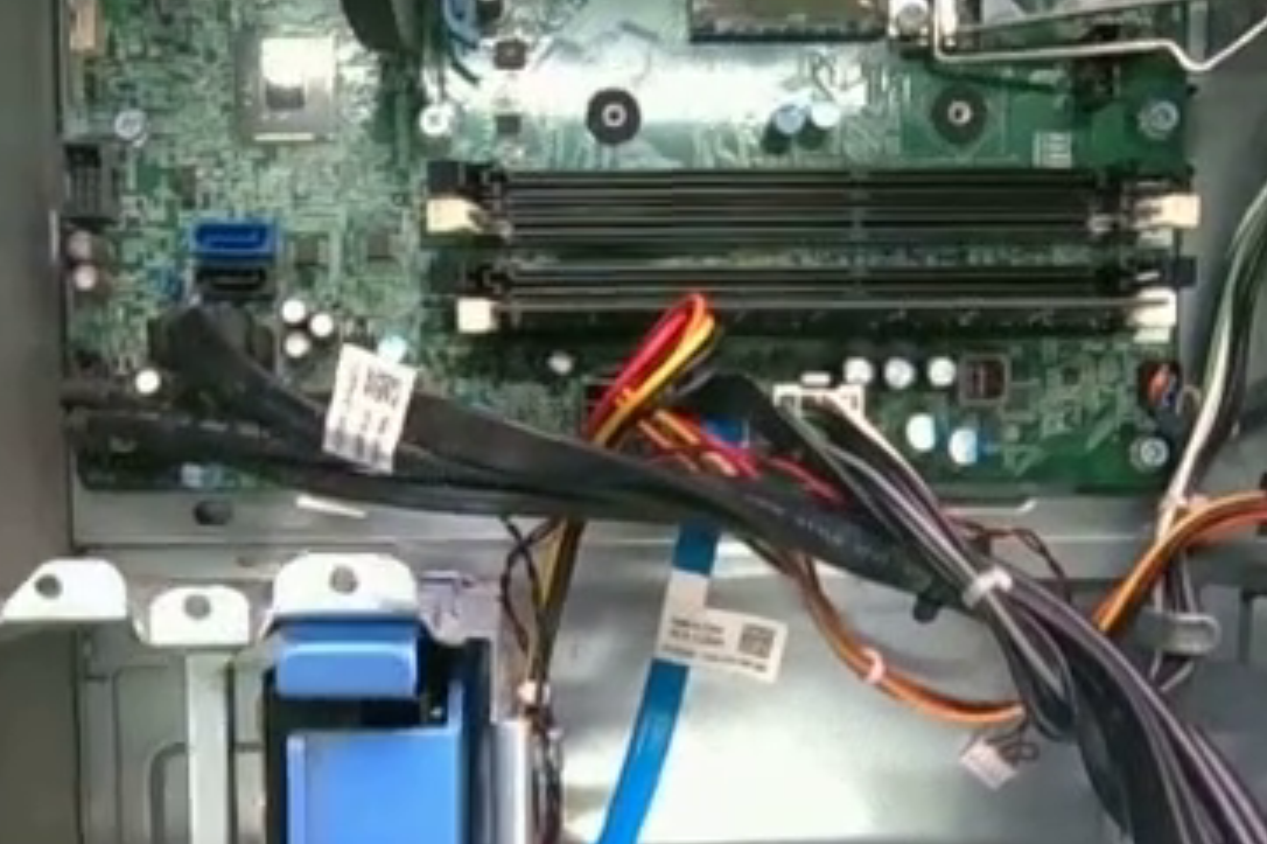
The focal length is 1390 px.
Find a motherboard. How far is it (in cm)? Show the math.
Position in the image: (460, 68)
Opposite edges: (64, 131), (1184, 131)
Size in the image = 1184 - 64 = 1120 px
Real size ≈ 24.2 cm
Distance from the camera = focal length × real size / size in the image = 1390 × 24.2 / 1120 = 30.0 cm
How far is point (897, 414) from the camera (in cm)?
30.3
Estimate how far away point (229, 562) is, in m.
0.32
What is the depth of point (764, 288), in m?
0.29
